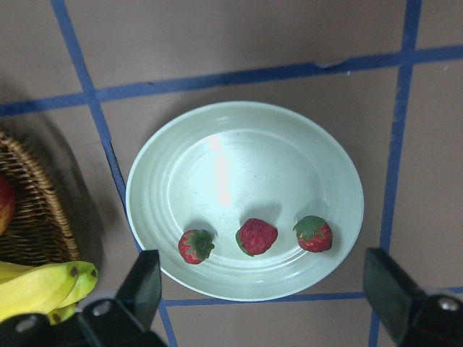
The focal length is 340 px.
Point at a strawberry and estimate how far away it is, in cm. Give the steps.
Location: (195, 243)
Opposite edges: (181, 254), (210, 236)
Size in pixels = √((210 - 181)² + (254 - 236)²) = 34 px
True size ≈ 3.0 cm
Depth = focal length · true size / size in pixels = 340 · 3.0 / 34 = 30.0 cm
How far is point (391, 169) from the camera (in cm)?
28.4
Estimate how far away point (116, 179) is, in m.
0.300
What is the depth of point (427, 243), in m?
0.320
